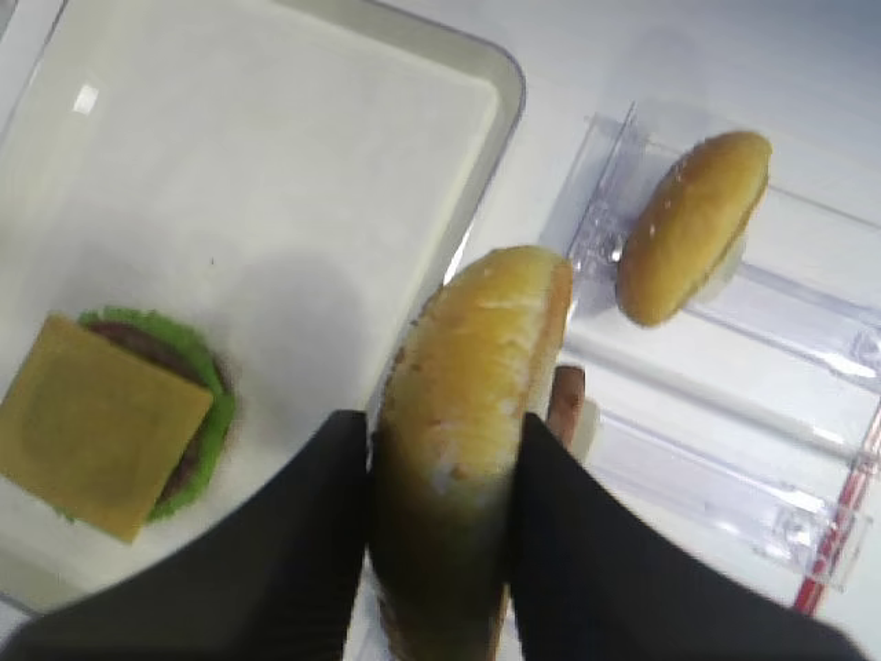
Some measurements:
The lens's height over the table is 0.355 meters.
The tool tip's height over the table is 0.232 meters.
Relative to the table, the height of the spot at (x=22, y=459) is 0.052 meters.
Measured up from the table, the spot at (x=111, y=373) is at 0.053 meters.
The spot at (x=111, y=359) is 0.053 meters above the table.
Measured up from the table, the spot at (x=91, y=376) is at 0.053 meters.
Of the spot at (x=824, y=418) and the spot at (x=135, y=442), the spot at (x=824, y=418) is lower.
